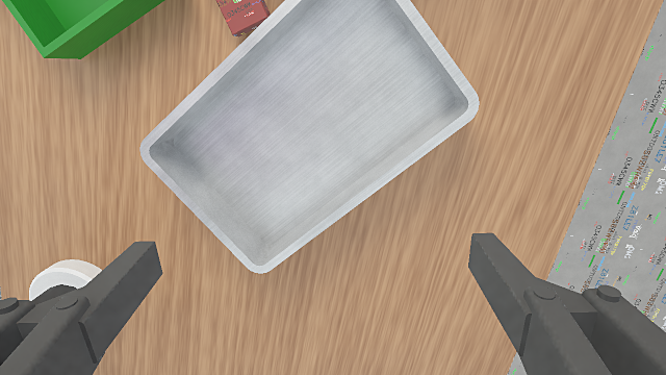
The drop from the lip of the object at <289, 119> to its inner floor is 1.6 inches.
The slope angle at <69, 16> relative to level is 0 degrees.
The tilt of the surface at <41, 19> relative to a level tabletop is 90 degrees.
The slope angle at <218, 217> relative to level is 89 degrees.
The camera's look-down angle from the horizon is 72 degrees.
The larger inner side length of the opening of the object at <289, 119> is 8.6 inches.
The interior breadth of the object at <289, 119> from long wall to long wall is 5.3 inches.
